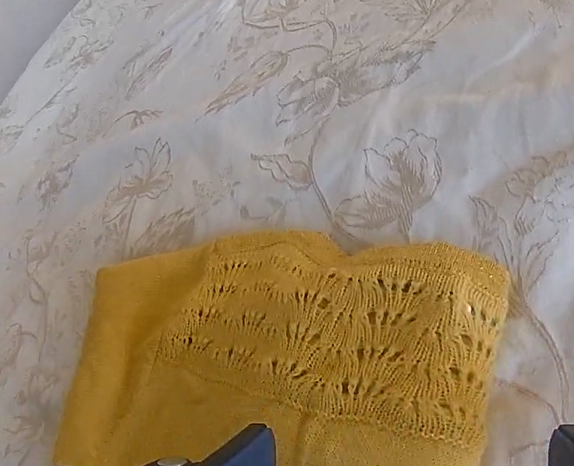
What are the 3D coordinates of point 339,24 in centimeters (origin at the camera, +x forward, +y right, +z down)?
(34.0, 2.8, -13.5)

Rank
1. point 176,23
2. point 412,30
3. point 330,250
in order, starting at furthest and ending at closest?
point 176,23, point 412,30, point 330,250

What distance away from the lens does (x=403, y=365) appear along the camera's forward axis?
0.575 feet

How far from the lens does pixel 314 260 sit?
0.772 feet

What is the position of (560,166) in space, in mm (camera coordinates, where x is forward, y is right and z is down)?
(190, 101, -28)

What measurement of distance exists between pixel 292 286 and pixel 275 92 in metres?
0.15

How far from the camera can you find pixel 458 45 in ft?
0.84

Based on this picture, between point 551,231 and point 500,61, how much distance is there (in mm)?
96

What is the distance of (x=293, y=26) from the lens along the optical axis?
376 mm

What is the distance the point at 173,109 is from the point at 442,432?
12.89 inches

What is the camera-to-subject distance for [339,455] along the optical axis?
0.17 m

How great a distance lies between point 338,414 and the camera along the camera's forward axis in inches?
7.07

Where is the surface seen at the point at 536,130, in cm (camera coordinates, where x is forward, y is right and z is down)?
(20.3, 9.7, -4.3)

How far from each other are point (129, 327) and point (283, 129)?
0.439 feet

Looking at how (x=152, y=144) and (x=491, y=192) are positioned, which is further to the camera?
(x=152, y=144)

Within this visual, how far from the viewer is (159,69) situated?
48.3cm

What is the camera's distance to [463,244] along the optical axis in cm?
20.0

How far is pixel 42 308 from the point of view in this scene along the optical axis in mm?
377

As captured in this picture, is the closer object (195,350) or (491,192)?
(491,192)

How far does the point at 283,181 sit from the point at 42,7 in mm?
1511

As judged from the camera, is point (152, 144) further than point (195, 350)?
Yes

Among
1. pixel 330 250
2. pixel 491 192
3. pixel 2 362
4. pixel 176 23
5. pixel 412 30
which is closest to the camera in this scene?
pixel 491 192

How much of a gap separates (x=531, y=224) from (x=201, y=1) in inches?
18.04
